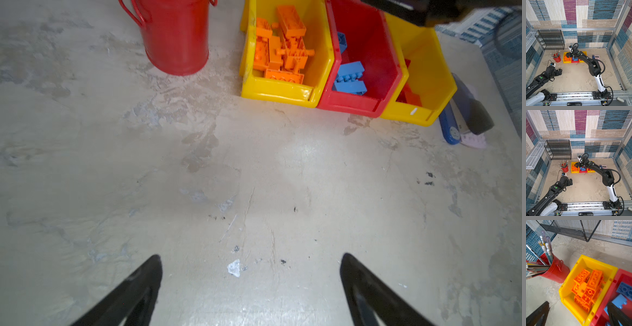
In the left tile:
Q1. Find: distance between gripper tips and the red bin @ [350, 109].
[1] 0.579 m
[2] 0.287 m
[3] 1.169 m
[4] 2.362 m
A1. [2] 0.287 m

